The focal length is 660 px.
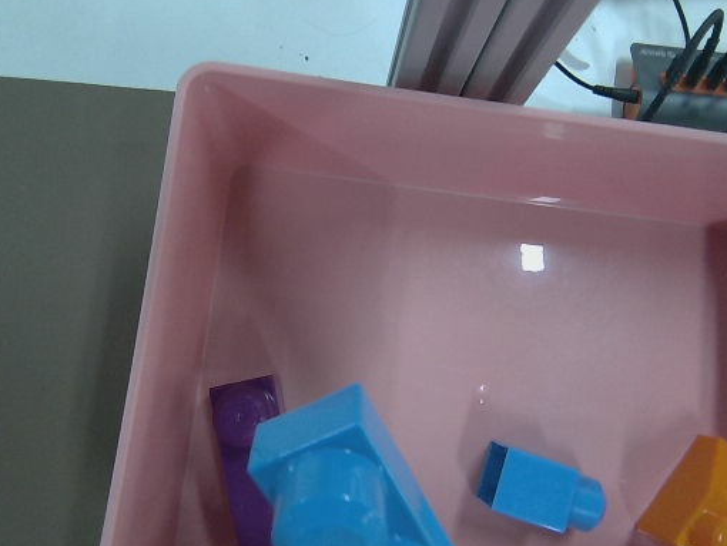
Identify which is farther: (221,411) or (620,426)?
(620,426)

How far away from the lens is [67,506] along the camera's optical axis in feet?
1.106

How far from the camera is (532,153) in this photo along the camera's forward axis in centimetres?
31.7

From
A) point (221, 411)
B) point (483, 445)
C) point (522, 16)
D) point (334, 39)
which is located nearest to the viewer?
point (522, 16)

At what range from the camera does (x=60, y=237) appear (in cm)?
36.2

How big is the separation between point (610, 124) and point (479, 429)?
17.1 cm

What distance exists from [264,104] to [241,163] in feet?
0.253

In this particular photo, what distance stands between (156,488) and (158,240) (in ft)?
0.374

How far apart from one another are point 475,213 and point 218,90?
16.3 centimetres

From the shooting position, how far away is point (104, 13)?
1.650 feet

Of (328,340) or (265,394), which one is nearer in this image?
(265,394)

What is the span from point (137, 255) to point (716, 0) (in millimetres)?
498

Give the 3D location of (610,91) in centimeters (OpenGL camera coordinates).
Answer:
(18.3, 13.4, -49.4)

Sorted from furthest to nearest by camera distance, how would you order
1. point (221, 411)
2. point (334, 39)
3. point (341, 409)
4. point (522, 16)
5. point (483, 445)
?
point (334, 39), point (483, 445), point (221, 411), point (522, 16), point (341, 409)

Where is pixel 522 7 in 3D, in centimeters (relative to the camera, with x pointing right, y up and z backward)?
(5.6, 9.3, -23.5)

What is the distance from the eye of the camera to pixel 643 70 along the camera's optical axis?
50.0cm

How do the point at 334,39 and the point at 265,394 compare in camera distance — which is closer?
the point at 265,394

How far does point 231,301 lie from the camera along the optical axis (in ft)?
1.178

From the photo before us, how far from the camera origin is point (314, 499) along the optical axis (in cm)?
16.1

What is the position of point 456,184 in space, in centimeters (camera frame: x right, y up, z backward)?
(5.2, 4.9, -36.9)

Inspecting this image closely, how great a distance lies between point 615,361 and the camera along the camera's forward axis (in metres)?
0.370

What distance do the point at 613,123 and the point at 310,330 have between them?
182 mm

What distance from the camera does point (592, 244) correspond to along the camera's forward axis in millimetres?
381
